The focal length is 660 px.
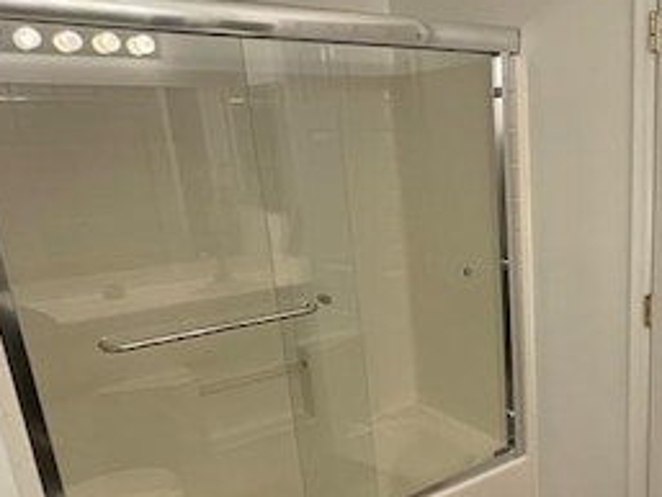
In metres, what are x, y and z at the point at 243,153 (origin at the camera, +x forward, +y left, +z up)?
(2.25, 0.23, 0.28)

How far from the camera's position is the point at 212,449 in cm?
235

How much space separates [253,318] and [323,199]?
46 cm

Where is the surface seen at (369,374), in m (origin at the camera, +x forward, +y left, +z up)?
(2.57, -0.17, -0.49)

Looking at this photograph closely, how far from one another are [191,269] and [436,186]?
2.83ft

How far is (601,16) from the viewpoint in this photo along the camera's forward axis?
165 cm

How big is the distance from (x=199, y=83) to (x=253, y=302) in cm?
67

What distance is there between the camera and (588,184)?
5.74 ft

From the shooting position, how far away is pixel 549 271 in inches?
76.5

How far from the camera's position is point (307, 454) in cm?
229

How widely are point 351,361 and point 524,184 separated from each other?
0.96m

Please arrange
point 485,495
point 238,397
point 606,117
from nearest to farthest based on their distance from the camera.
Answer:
point 606,117 < point 485,495 < point 238,397

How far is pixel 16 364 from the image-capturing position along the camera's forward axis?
1.51m

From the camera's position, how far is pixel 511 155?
1.99 m

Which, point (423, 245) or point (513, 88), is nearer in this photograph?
point (513, 88)

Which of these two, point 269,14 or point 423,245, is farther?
point 423,245

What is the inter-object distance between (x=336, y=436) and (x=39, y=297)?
989 mm

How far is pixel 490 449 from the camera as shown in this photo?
7.07 ft

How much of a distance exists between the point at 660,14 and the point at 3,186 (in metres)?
1.62

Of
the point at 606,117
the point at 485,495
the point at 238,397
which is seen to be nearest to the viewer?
the point at 606,117

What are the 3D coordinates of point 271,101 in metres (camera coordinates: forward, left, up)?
(2.16, 0.13, 0.42)

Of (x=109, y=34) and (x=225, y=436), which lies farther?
(x=225, y=436)

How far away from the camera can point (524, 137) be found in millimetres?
1963
